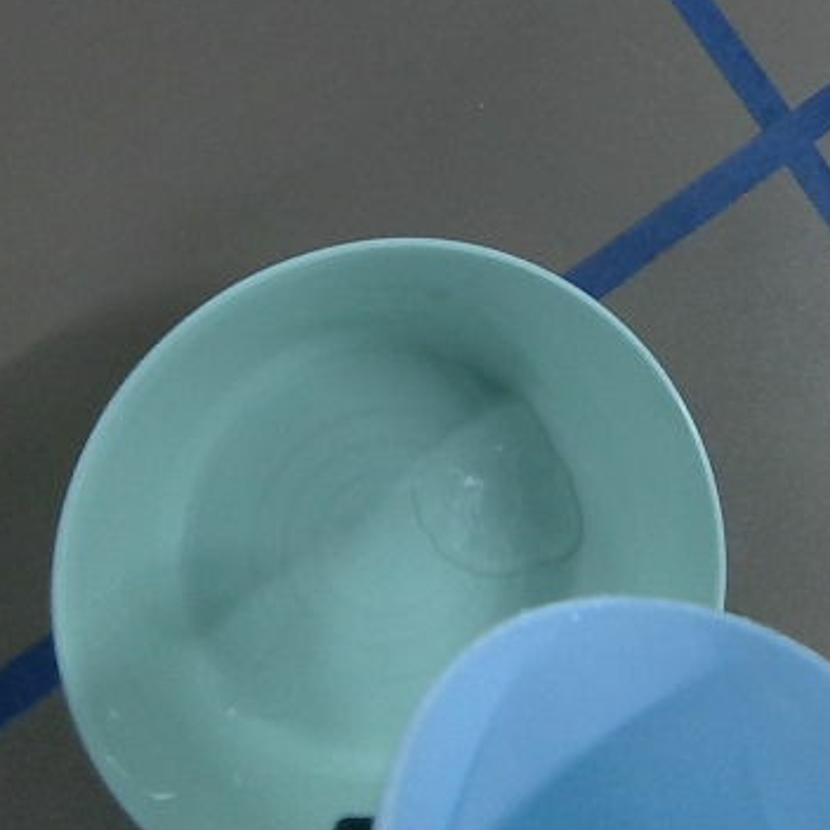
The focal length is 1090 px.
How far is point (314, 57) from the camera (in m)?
0.25
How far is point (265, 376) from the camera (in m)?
0.22
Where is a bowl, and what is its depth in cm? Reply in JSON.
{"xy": [402, 444], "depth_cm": 23.5}
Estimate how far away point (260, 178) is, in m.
0.24
